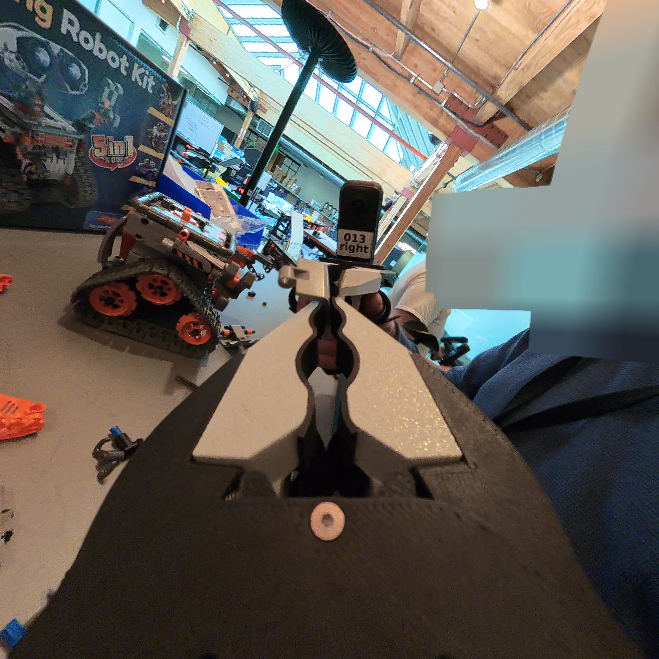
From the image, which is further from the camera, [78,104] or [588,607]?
[78,104]

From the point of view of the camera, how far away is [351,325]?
110 mm

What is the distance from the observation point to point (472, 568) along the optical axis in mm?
44

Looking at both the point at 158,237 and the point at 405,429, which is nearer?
the point at 405,429

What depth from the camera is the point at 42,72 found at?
253 mm

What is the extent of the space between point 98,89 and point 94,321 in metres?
0.253

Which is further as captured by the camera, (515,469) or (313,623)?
(515,469)

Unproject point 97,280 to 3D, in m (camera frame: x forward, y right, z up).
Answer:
(0.240, -0.201, 0.042)

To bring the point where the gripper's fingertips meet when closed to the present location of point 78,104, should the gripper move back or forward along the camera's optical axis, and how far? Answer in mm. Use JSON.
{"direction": "forward", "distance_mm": 136}

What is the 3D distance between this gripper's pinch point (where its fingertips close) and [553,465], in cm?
22.0

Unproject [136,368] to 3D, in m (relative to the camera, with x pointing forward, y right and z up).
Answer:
(0.247, -0.173, -0.035)

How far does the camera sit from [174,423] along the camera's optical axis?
71 millimetres

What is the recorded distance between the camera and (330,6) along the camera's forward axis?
3220 mm

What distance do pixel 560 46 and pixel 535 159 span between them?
72.1 centimetres

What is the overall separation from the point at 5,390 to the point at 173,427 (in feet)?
0.654

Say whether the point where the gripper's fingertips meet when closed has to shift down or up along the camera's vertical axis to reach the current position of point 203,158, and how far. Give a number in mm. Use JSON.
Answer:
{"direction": "up", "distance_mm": 1653}

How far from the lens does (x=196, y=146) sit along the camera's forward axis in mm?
4659

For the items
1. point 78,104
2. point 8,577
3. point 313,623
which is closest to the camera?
point 313,623

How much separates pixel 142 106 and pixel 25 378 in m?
0.350

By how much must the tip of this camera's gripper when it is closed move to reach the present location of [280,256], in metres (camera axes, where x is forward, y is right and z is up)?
(0.879, -0.182, 0.256)

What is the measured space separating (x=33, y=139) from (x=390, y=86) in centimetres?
441.8

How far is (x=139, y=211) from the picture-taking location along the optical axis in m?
0.252

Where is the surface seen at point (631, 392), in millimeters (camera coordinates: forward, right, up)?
(204, 223, -47)

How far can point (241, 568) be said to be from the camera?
0.044m

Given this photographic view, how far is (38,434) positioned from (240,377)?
0.178m

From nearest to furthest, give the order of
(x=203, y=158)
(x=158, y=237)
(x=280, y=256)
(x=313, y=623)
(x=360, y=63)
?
1. (x=313, y=623)
2. (x=158, y=237)
3. (x=280, y=256)
4. (x=203, y=158)
5. (x=360, y=63)

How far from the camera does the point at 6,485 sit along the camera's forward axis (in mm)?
144
